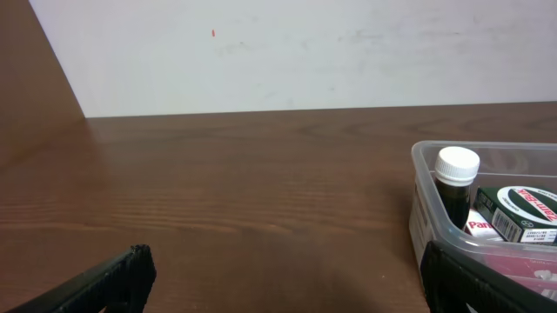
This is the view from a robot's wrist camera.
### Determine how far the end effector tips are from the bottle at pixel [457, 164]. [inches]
Approx. 7.3 inches.

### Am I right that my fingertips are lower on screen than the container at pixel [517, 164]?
Yes.

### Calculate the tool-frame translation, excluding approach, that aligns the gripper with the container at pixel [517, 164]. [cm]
Right by 23.1 centimetres, then down by 5.5 centimetres.

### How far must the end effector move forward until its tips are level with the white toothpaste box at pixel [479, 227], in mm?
Approx. 132 millimetres.

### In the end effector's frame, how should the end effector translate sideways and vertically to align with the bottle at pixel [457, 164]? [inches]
Right by 5.4 inches, then down by 1.1 inches.

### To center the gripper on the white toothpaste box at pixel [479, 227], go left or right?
Right.

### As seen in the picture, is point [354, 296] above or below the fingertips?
Below.

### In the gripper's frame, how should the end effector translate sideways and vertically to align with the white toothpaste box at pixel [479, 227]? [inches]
Right by 7.2 inches, then down by 3.9 inches.

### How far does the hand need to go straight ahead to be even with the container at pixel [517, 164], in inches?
Approx. 6.8 inches.

